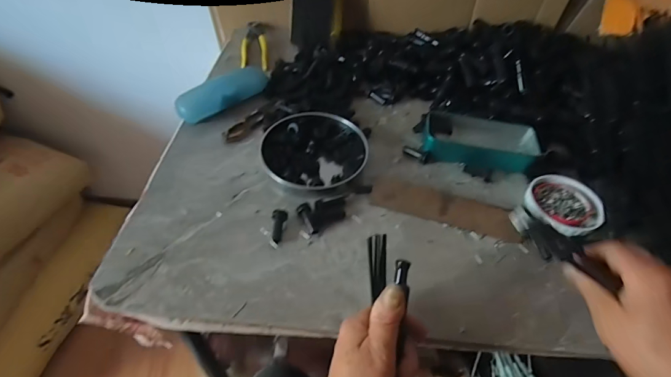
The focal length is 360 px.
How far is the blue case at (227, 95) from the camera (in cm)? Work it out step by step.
Edge pixels: (177, 114), (265, 72)
Real span across the view ≈ 14.9 cm
Span in the image = sqrt((265 - 177)^2 + (114 - 72)^2) = 98 px
Depth = focal length * real span / span in the image = 360 * 14.9 / 98 = 54.7 cm
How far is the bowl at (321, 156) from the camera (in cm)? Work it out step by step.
Edge pixels: (260, 151), (368, 151)
Real span across the view ≈ 14.5 cm
Span in the image = 368 - 260 = 108 px
Depth = focal length * real span / span in the image = 360 * 14.5 / 108 = 48.3 cm
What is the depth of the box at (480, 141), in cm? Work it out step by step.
Edge pixels: (422, 134), (540, 152)
Real span across the view ≈ 16.7 cm
Span in the image = sqrt((540 - 422)^2 + (152 - 134)^2) = 119 px
Depth = focal length * real span / span in the image = 360 * 16.7 / 119 = 50.5 cm
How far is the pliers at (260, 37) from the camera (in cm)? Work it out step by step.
Edge pixels: (263, 23), (262, 70)
Real span across the view ≈ 9.0 cm
Span in the image = sqrt((263 - 262)^2 + (70 - 23)^2) = 47 px
Depth = focal length * real span / span in the image = 360 * 9.0 / 47 = 68.9 cm
